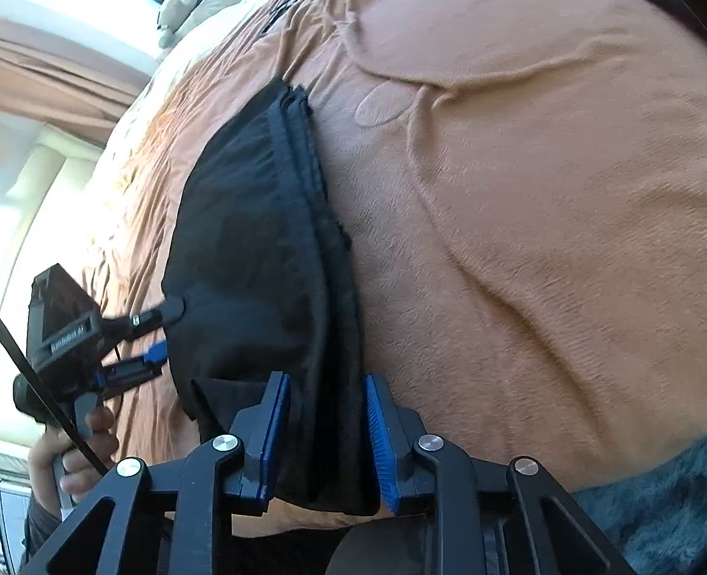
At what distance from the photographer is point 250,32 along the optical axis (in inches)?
21.06

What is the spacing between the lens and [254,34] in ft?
1.679

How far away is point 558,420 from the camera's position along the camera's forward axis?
0.111m

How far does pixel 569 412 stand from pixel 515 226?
3.45 inches

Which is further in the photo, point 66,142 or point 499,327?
point 66,142

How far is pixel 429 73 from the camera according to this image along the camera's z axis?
205mm

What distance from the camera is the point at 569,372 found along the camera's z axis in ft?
0.374

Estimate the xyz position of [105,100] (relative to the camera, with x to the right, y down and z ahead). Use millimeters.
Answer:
(-1185, -947, 1107)

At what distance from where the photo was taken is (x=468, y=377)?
0.457 ft

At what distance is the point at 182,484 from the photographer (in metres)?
0.059

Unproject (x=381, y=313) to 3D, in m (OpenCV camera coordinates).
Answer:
(0.015, 0.013, 0.175)

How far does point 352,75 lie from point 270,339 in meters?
0.247

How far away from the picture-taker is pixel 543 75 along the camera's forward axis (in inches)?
5.90

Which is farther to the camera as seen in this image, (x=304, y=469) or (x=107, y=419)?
(x=107, y=419)

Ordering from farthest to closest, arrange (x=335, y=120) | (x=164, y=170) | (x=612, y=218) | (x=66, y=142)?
(x=66, y=142) → (x=164, y=170) → (x=335, y=120) → (x=612, y=218)

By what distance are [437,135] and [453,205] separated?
0.176ft

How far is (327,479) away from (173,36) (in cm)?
169.2
